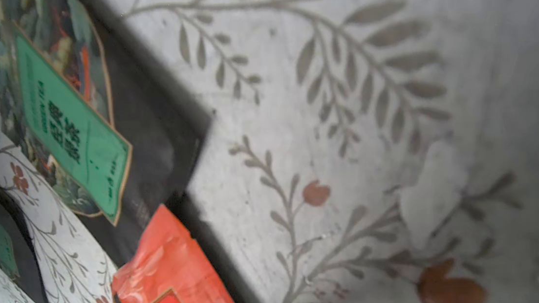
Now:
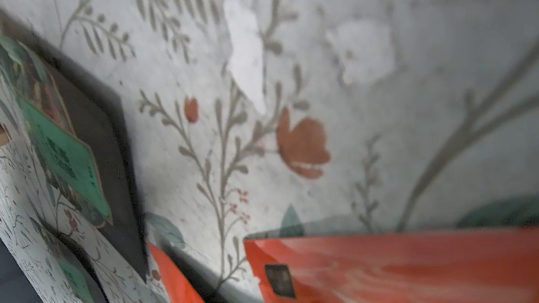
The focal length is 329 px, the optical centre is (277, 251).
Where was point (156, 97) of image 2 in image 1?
[266, 154]
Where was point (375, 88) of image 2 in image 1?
out of view
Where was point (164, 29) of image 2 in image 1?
[327, 110]
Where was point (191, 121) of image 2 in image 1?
[308, 202]
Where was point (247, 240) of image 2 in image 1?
out of view
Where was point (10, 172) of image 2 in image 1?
out of view
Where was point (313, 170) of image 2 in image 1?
out of view
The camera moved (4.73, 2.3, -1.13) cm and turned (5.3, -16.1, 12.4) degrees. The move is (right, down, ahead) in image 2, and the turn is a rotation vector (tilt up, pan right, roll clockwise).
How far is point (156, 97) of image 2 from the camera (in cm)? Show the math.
In image 1: (266, 154)
Lens distortion: small, but non-square pixels can throw off triangulation
Depth ≈ 8.7 cm
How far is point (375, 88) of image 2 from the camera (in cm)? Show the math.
In image 1: out of view, so can't triangulate
Depth ≈ 5.0 cm
